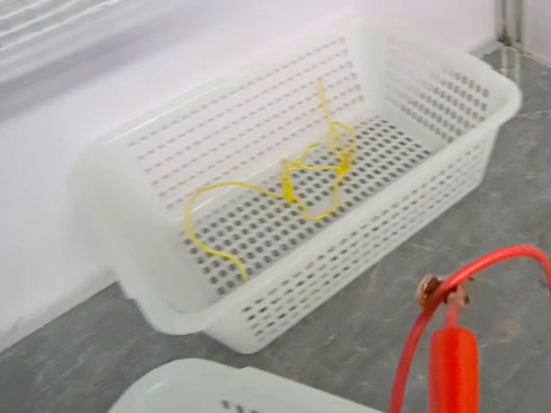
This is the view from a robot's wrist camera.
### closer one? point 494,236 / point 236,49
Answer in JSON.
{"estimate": "point 494,236"}

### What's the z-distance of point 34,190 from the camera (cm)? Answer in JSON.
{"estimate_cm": 57.5}

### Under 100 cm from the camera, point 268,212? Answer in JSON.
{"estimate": true}

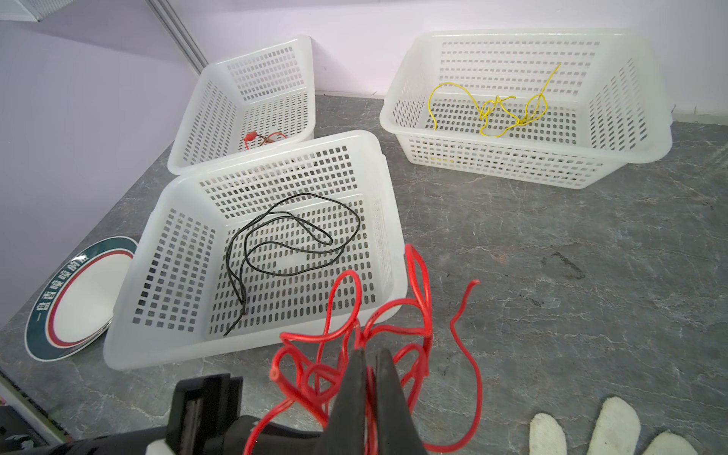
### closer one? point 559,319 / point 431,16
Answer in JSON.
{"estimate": "point 559,319"}

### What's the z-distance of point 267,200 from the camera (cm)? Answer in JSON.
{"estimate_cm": 45.1}

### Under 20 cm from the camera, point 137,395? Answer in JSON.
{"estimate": false}

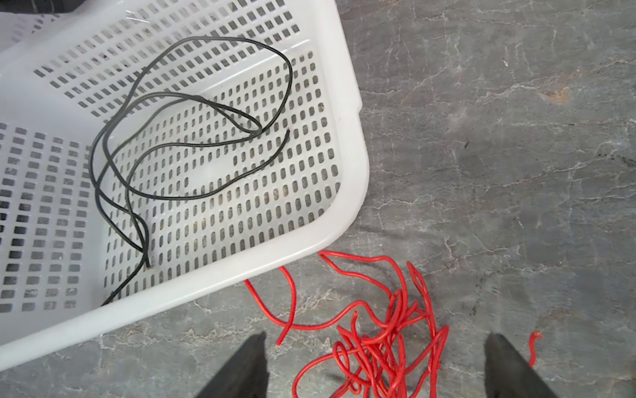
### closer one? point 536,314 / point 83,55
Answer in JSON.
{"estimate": "point 536,314"}

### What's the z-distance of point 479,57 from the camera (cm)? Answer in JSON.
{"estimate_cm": 25.7}

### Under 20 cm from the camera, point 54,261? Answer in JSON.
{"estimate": false}

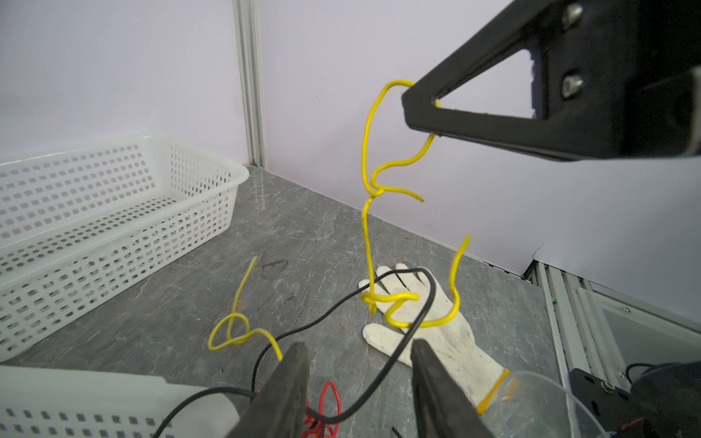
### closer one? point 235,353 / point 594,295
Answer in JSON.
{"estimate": "point 235,353"}

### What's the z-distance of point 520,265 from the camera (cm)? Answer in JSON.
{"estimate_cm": 52.1}

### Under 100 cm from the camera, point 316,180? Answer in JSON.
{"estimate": true}

